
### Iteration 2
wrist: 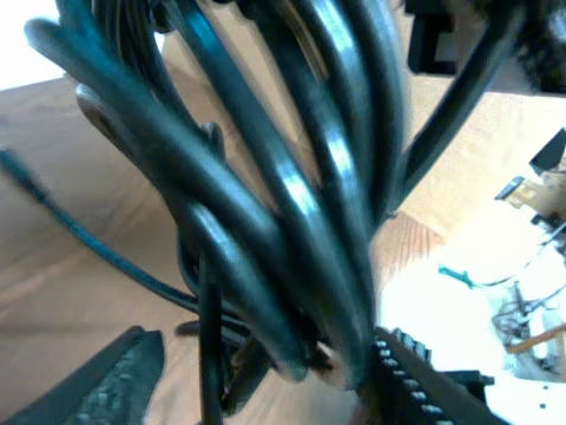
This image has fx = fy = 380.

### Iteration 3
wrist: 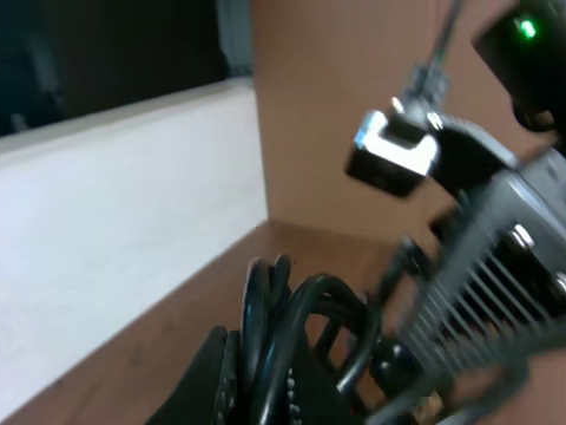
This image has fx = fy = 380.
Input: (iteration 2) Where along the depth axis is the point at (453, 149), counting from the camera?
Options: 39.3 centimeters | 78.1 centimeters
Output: 78.1 centimeters
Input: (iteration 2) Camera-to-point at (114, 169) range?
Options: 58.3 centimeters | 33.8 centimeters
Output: 58.3 centimeters
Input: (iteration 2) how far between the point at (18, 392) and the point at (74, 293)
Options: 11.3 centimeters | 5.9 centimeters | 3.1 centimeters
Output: 11.3 centimeters
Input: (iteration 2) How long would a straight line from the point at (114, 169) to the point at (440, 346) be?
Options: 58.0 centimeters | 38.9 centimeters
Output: 58.0 centimeters
